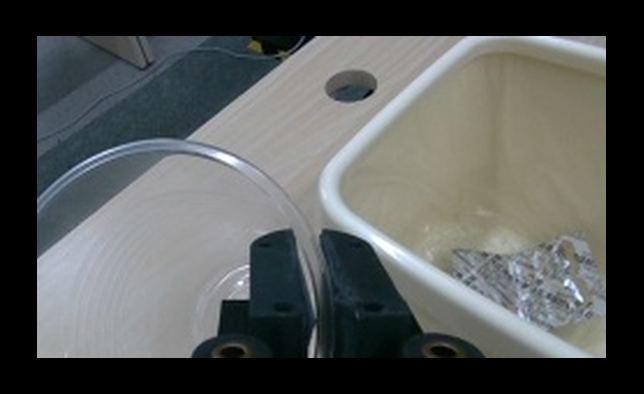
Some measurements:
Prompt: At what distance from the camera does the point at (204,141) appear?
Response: Approximately 46.4 cm

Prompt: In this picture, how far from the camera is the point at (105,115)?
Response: Approximately 155.6 cm

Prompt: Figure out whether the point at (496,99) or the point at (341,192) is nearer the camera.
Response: The point at (341,192)

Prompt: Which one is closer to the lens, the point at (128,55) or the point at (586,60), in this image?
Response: The point at (586,60)

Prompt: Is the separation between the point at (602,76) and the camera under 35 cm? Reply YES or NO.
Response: YES

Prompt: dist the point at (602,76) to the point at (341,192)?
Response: Approximately 14.4 cm

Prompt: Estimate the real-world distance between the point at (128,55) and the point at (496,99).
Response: Approximately 166.3 cm

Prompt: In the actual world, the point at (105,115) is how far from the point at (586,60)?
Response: Approximately 154.7 cm

